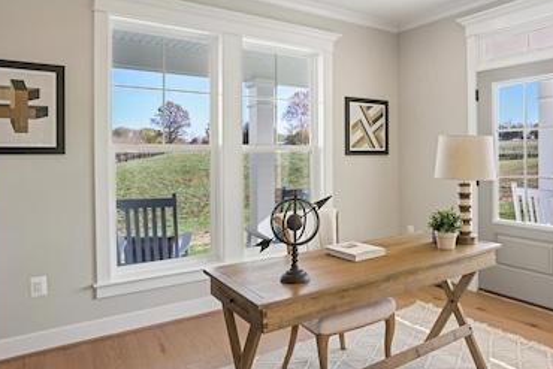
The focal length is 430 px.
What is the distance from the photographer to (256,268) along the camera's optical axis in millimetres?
2125

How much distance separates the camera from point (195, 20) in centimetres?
343

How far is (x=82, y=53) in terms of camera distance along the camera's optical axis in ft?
10.3

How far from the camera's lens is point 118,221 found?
3.43 meters

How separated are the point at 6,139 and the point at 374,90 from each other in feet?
10.1

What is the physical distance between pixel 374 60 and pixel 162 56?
2.09 m

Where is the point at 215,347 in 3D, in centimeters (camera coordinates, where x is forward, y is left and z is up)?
(302, 38, -107)

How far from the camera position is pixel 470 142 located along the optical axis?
2267 mm

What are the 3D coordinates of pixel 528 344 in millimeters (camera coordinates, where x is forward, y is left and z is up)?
(2671, -1648, -1048)

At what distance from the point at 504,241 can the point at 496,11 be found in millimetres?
1963

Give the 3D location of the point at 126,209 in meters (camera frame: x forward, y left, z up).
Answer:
(3.46, 1.09, -0.18)

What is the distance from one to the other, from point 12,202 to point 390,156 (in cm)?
323

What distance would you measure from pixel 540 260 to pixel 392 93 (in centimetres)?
219

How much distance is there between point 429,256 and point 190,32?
99.8 inches

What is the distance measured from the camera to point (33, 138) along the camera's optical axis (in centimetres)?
302

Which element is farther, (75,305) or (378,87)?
(378,87)

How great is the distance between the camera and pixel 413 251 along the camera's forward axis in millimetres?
2276

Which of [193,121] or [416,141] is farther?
[416,141]

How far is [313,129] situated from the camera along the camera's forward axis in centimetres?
416

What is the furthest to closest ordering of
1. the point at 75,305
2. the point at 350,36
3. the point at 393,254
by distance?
the point at 350,36 > the point at 75,305 > the point at 393,254

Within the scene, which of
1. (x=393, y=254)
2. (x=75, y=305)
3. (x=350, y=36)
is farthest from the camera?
(x=350, y=36)

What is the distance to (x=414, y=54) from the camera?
4260mm

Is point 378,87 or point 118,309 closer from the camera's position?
point 118,309
